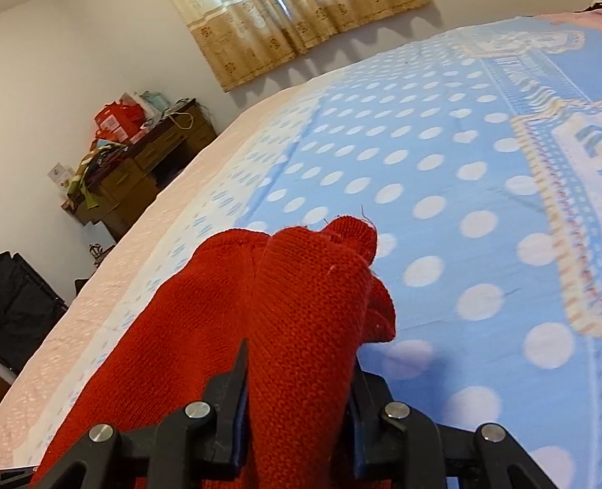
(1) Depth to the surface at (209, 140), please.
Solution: Close to 2329 mm.
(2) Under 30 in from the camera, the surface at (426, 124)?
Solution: yes
